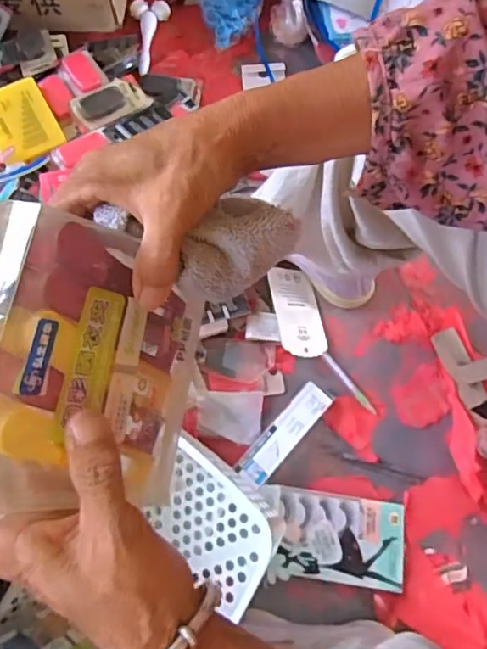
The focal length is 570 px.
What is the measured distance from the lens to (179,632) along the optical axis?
26.4cm

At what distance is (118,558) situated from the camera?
0.247m

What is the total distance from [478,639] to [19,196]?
2.469 feet

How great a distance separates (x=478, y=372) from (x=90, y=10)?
758mm

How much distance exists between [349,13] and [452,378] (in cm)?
56.6

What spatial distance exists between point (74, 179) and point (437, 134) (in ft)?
0.670

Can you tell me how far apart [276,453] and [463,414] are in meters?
0.242

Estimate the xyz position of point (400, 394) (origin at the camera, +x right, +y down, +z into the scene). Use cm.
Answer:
(20.2, 7.9, 78.3)

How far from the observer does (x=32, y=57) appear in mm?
779

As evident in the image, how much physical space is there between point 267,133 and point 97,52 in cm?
69.8

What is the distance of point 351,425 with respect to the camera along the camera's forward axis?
771 millimetres

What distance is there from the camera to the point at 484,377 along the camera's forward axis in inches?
29.04

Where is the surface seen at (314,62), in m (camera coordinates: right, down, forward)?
(0.118, -0.438, 0.880)

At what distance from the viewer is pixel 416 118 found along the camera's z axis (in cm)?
30.8

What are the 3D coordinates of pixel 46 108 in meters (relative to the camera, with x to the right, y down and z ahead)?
(-0.280, -0.309, 0.748)

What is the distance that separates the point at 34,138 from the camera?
0.736 meters

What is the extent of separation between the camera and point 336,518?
29.28 inches

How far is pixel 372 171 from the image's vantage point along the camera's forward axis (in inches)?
13.31
